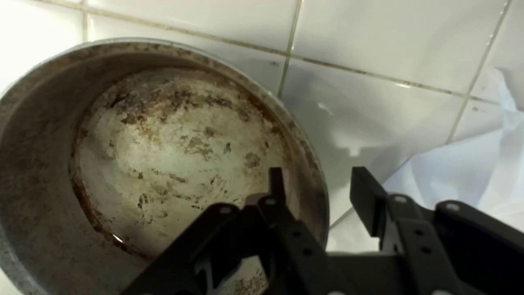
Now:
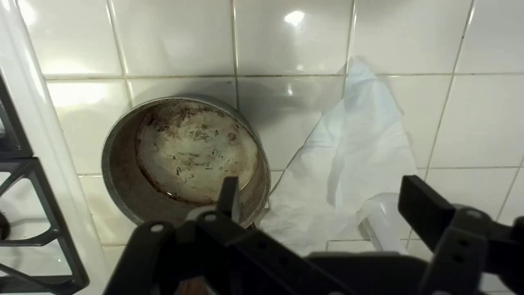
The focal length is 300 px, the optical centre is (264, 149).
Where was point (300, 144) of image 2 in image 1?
hidden
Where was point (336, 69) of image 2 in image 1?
[458, 85]
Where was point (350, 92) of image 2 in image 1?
[468, 127]
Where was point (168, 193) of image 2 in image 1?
[115, 236]
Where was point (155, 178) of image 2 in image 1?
[97, 206]
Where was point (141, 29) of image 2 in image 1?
out of view
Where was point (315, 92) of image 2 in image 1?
[412, 114]
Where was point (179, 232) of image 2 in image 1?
on the gripper
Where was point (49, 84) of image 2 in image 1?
out of view
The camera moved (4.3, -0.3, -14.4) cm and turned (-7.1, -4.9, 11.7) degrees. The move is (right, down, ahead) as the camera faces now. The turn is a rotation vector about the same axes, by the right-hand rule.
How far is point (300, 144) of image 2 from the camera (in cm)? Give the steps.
Same point in image 1: hidden, so can't triangulate
Depth by eye ≈ 34.1 cm
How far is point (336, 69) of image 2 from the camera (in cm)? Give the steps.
Same point in image 1: (458, 85)
Lens distortion: small
Corrected for the turn = (458, 85) rotated by (7.1, 4.9, -11.7) degrees = (483, -6)
Disparity in x = 483 − 336 = 147 px
Pixels from centre = 483 − 264 = 219 px
Depth = (focal length × move right − pixels from centre × move ahead) ÷ disparity = (300 × 4.3 − 219 × (-14.4)) ÷ 147 = (1290 − (-3153.6)) ÷ 147 = 4443.6 ÷ 147 = 30.2 cm
